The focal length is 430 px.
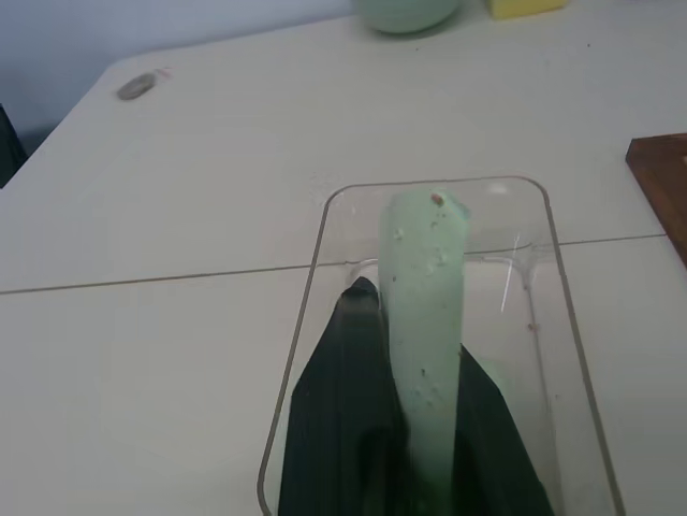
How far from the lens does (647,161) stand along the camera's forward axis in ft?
0.81

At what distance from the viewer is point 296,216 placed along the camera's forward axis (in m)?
0.30

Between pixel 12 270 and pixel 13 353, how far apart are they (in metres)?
0.10

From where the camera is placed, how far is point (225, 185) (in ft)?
1.13

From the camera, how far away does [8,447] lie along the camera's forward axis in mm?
219

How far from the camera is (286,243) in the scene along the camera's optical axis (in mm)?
282

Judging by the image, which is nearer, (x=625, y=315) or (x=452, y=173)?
(x=625, y=315)

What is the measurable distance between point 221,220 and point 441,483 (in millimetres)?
281

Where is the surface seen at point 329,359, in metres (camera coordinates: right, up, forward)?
(-0.003, -0.016, 0.070)

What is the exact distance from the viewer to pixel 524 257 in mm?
237

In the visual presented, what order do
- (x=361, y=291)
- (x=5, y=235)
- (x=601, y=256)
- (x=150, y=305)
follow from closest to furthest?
(x=361, y=291) → (x=601, y=256) → (x=150, y=305) → (x=5, y=235)

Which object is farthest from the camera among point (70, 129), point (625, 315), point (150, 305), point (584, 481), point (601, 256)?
point (70, 129)

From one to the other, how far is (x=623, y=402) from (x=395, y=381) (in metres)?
0.17

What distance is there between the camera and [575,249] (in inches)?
9.13

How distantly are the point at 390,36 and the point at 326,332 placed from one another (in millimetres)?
484

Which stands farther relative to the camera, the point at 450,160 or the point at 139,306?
the point at 450,160

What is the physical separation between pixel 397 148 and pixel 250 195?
0.12m

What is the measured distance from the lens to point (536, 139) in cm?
30.4

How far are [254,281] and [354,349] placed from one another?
0.20m

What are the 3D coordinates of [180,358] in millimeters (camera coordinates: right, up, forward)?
(-91, -55, 236)

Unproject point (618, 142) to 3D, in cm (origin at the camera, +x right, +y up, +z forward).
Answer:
(18.6, 8.0, 28.3)

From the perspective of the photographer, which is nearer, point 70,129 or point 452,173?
point 452,173

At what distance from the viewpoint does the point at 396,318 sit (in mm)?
64
